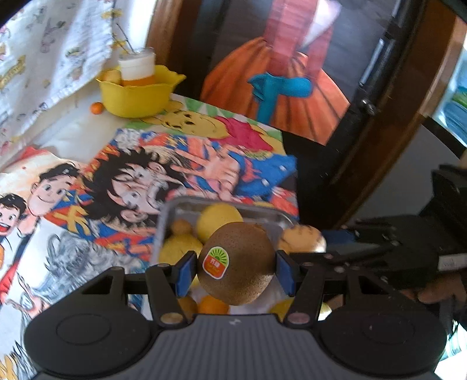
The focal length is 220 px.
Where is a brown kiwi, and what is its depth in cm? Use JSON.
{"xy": [247, 245], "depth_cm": 13.6}
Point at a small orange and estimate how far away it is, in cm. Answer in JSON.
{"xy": [210, 305], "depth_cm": 19.9}
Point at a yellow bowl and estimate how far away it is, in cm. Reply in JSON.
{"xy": [128, 100], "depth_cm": 38.7}
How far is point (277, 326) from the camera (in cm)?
5.5
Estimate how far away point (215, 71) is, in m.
0.72
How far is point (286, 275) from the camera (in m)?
0.11
